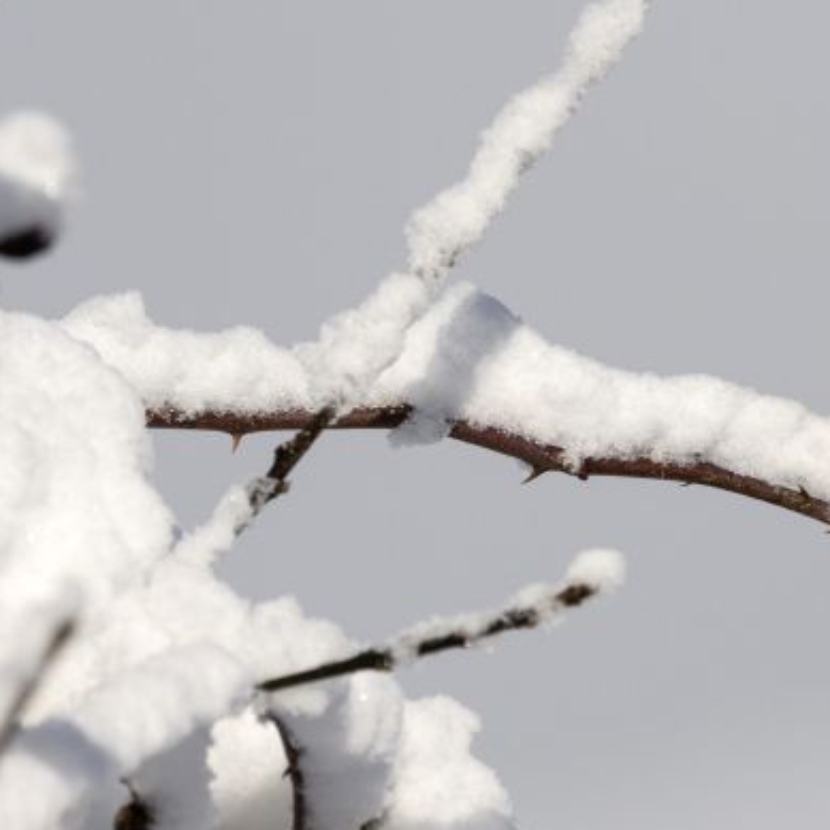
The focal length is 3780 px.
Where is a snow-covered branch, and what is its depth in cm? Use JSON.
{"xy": [476, 626], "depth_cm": 120.0}
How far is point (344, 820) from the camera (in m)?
1.432
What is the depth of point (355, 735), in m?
1.403
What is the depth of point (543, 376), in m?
1.740
